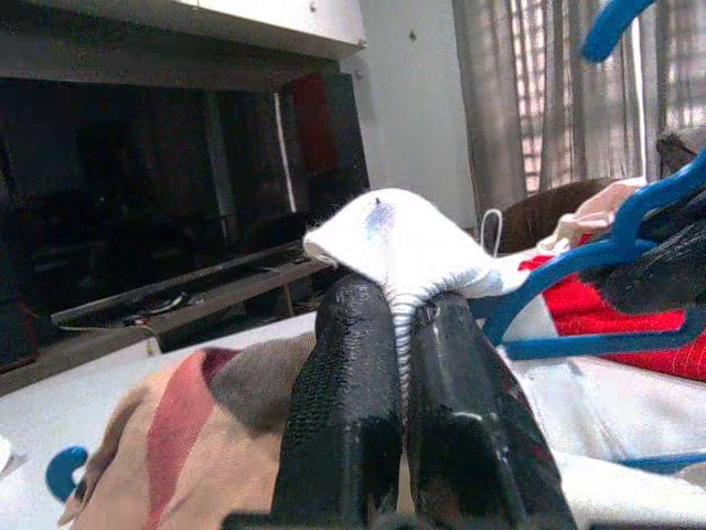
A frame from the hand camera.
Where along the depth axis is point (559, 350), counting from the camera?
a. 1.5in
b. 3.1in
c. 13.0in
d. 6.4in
d
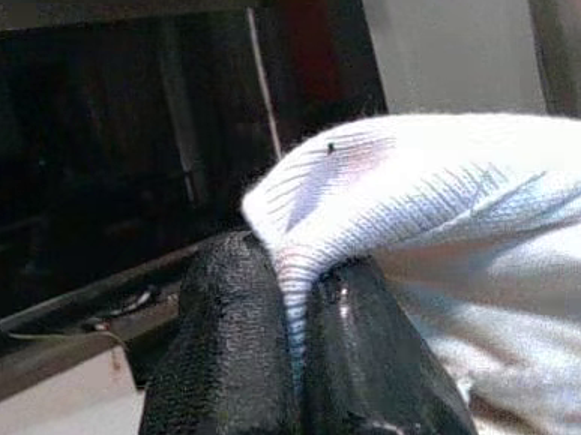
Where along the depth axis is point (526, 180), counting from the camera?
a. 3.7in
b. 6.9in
a
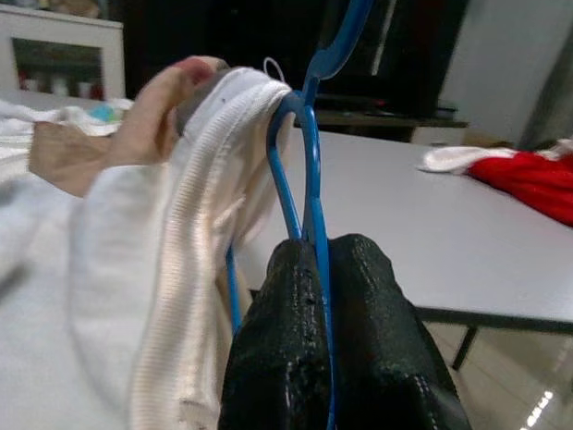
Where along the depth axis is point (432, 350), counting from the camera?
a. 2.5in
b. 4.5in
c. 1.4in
a
